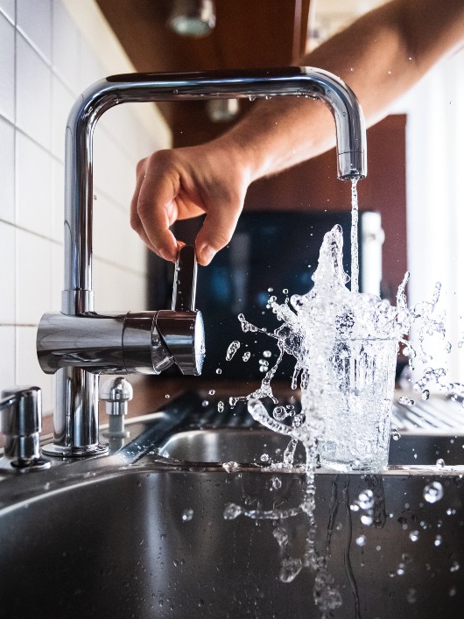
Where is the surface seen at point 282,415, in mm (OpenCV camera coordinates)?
(77, 163, 967)

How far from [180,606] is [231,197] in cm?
46

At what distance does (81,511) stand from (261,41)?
2.89 feet

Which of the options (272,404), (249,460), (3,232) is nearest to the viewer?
(3,232)

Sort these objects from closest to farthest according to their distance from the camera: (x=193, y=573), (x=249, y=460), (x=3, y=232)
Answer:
(x=193, y=573), (x=3, y=232), (x=249, y=460)

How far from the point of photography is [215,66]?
112 cm

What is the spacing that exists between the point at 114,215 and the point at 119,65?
26cm

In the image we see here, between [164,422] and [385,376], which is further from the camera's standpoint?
[164,422]

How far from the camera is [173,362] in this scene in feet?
1.89

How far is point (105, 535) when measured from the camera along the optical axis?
0.53m

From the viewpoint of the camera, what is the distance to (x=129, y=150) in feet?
3.38

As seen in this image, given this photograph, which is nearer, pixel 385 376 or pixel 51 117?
pixel 385 376

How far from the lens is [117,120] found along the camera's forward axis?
3.30 feet

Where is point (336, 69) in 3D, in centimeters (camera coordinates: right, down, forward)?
(17, -39, 101)

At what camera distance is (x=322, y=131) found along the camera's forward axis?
0.99 metres

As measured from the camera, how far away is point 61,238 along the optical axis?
2.90ft

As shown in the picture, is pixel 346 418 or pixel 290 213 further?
pixel 290 213

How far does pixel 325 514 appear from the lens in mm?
562

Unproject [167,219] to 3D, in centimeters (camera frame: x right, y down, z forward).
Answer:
(-7, -10, 69)

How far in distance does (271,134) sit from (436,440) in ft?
1.61

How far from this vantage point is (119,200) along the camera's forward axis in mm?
1011

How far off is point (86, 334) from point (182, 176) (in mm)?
264

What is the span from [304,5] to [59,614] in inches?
40.9
